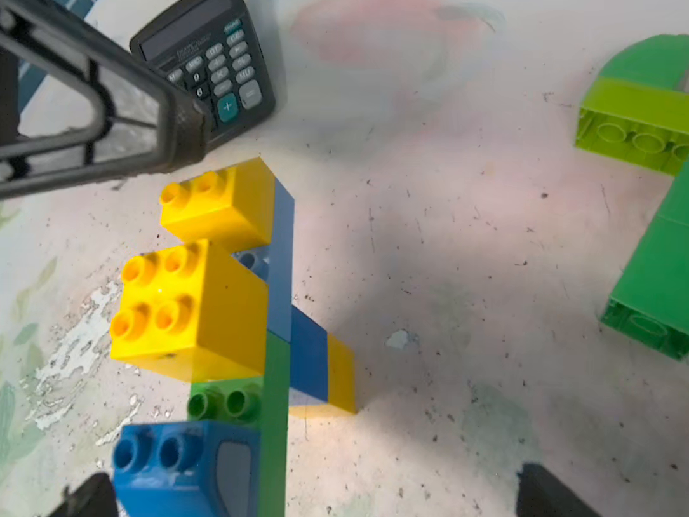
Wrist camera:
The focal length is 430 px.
> If you swept your gaze across the photo from one side edge to the other, which edge, right or left, should you start from to reach the black calculator as early as possible?
left
> Would it be incorrect to say the green brick seen at (656,62) sits farther from the lens than the yellow brick seen at (187,329)?
no
> Suppose a toss meant for the green brick seen at (656,62) hit the black calculator instead. Did it go wide to the left or right of the target, as seen by the camera?
left
> If pixel rows were numbered from the bottom of the photo upward, which of the yellow brick seen at (187,329) or the black calculator would sit on a higher-numbered row?
the black calculator
> Pushing the yellow brick seen at (187,329) from its left side in the image, would it travel toward the edge or the middle of the photo?
the middle
> If a wiper moved leftward across the whole photo, which would it pass later, the yellow brick seen at (187,329) or the green brick seen at (656,62)?
the yellow brick
